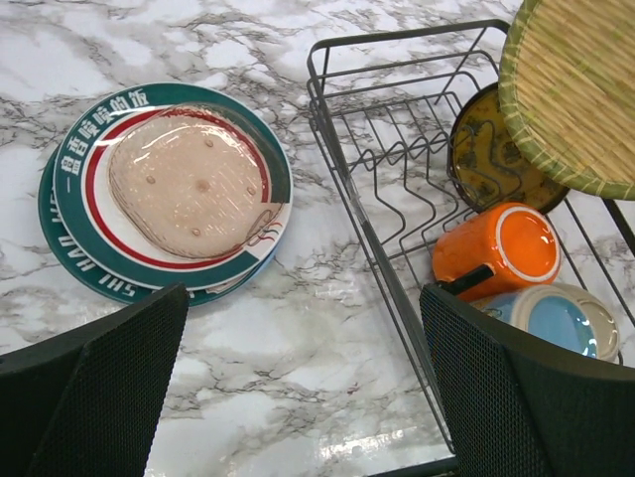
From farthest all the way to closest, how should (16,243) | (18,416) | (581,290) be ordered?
(581,290) → (16,243) → (18,416)

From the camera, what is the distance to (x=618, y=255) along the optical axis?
518 mm

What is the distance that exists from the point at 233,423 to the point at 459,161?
0.38m

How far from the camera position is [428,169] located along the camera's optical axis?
0.47m

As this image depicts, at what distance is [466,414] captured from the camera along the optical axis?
105 mm

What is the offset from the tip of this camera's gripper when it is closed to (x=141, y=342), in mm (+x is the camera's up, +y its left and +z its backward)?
(-10, 46, 37)

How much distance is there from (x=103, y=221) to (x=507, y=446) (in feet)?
1.09

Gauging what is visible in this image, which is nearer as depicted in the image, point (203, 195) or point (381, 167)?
point (203, 195)

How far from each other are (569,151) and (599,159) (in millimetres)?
20

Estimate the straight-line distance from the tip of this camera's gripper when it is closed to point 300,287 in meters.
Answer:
0.24

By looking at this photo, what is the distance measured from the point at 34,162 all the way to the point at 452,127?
43.8 centimetres

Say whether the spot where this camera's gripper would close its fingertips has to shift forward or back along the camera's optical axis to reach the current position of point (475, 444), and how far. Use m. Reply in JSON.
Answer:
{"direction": "back", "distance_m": 0.050}

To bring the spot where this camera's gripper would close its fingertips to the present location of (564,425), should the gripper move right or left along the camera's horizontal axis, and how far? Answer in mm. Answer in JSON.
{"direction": "right", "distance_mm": 46}

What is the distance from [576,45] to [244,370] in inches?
14.46

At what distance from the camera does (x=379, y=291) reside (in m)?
0.41

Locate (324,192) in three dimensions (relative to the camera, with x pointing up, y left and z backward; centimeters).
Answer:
(5.6, -0.5, -42.6)

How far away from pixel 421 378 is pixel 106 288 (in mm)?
301

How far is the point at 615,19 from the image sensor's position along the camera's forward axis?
266 mm

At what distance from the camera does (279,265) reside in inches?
15.26

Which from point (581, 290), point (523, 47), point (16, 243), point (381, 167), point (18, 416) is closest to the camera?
point (18, 416)

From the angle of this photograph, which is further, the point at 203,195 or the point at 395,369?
the point at 395,369

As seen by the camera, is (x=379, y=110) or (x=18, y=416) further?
(x=379, y=110)

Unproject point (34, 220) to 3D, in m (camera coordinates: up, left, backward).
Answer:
(0.020, 0.253, -0.340)

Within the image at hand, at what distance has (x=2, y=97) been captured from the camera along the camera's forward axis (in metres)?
0.36

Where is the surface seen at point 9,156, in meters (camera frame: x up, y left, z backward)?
(0.079, 0.283, -0.350)

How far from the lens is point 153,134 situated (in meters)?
0.36

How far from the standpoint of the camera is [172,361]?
0.14 m
